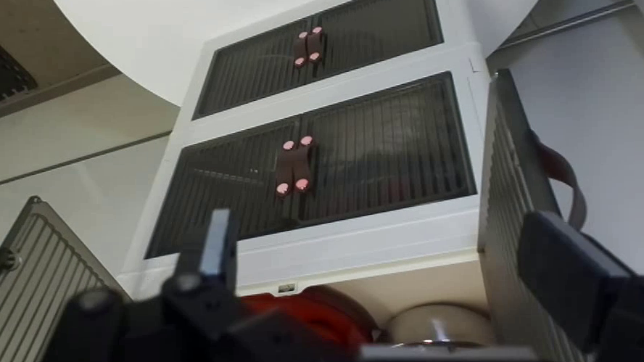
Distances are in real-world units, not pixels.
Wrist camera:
distance from point (531, 64) to point (157, 271)? -> 32.0 inches.
How far does point (237, 188) lie from the point of view of this shot? -> 26.6 inches.
How far does point (154, 0) lie from the point of view of this shot? -> 38.5 inches.
Find the depth of point (157, 271). -> 24.8 inches.
Compare point (435, 93) with point (299, 272): which one is closer to the camera? -> Point (299, 272).
Tell me how far into the scene point (531, 64) sits, measured from the camera. -> 41.9 inches.
How far from the camera would you say point (268, 212) is? -> 24.5 inches.
how far apart point (154, 0) and point (299, 272) -> 27.1 inches.
